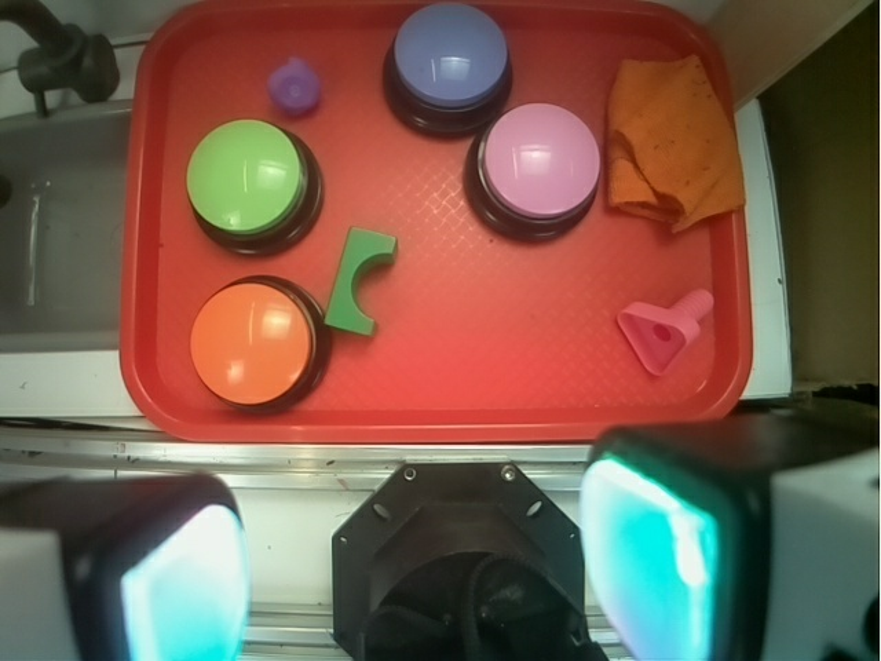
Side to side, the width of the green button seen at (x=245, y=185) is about 6.8 centimetres.
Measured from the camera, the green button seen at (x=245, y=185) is 26.0 centimetres away.
